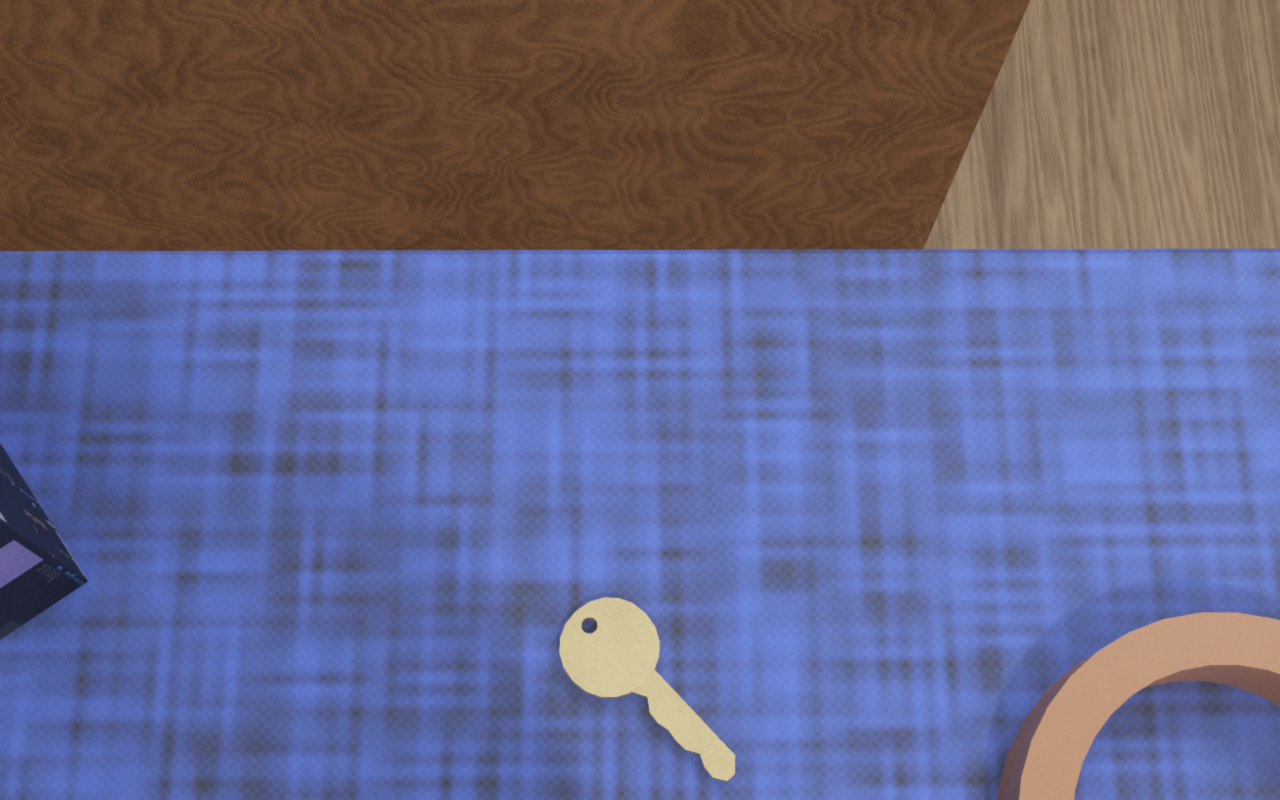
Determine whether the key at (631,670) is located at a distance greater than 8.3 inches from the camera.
yes
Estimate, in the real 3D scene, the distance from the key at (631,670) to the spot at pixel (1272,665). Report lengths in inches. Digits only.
5.8
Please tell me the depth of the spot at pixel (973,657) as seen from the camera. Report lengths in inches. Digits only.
16.0
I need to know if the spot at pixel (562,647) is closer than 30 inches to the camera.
yes
